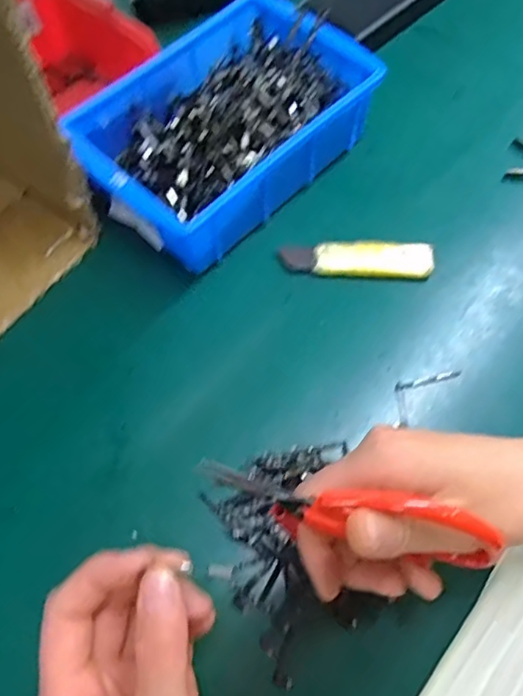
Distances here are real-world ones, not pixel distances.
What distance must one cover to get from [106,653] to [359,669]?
135mm

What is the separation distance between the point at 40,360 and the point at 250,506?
0.175m

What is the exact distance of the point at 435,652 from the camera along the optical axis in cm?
29.5

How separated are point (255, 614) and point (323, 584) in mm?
77

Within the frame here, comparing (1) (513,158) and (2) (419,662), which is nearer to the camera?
(2) (419,662)

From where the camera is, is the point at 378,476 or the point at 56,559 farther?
the point at 56,559

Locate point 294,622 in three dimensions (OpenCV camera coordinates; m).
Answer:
(0.018, 0.147, 0.310)

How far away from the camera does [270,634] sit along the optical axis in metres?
0.309

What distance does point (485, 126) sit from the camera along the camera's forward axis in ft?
1.496

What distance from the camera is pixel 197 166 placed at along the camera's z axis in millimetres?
399

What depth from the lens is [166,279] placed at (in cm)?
40.7

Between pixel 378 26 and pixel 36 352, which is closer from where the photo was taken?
pixel 36 352

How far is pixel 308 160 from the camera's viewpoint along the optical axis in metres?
0.410

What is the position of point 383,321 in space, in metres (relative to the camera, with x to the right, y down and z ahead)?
(0.083, -0.018, 0.388)

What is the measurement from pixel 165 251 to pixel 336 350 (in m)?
0.141

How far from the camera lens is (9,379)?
380mm

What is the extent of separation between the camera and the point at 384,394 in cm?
36.7

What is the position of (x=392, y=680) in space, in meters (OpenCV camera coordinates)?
(0.067, 0.169, 0.293)

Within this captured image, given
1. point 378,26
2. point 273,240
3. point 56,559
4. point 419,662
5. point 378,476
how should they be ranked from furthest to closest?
point 378,26 → point 273,240 → point 56,559 → point 419,662 → point 378,476

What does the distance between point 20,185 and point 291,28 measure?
0.782ft

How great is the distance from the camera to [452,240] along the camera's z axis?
1.348ft

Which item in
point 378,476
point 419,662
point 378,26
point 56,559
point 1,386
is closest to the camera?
point 378,476

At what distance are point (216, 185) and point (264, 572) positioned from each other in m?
0.251
